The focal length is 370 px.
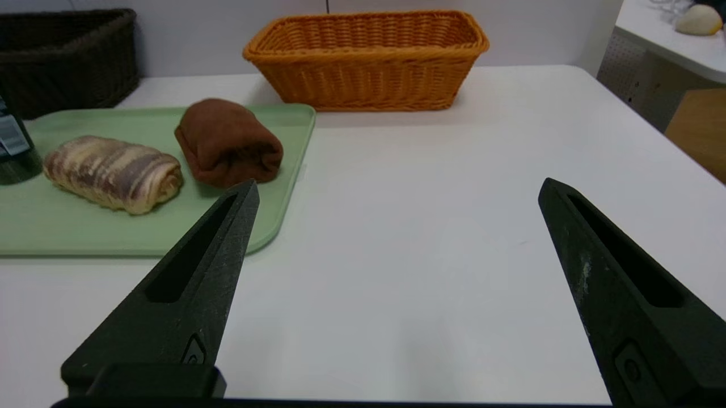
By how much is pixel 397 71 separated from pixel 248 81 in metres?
0.292

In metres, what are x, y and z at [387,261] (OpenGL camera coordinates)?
(0.016, -0.042, -0.285)

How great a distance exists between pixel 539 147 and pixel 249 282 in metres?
0.331

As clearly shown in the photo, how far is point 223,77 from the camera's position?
0.623 m

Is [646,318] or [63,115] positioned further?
[63,115]

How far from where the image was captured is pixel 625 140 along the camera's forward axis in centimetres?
40.6

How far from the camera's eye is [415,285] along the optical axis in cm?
26.5

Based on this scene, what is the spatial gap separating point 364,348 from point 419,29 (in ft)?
1.611

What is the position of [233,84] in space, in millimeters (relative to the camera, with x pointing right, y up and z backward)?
(-216, 199, -598)

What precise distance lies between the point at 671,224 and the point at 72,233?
1.688ft

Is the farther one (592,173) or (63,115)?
(63,115)

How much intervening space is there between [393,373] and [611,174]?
11.68 inches

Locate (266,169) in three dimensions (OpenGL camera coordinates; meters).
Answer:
(-0.098, 0.036, -0.363)

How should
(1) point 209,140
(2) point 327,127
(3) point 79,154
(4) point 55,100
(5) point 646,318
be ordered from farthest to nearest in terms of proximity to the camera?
(4) point 55,100 > (2) point 327,127 > (3) point 79,154 > (1) point 209,140 > (5) point 646,318

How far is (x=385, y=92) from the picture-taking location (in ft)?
1.515

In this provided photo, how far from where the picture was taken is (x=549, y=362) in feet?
0.711

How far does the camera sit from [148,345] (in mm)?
63

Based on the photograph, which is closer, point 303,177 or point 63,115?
point 303,177

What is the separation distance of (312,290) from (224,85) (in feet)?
1.503

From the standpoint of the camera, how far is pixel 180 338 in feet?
0.222

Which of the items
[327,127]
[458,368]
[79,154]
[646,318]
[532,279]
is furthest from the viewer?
[327,127]

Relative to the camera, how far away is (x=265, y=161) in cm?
35.3

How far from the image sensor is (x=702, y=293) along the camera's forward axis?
0.249 metres
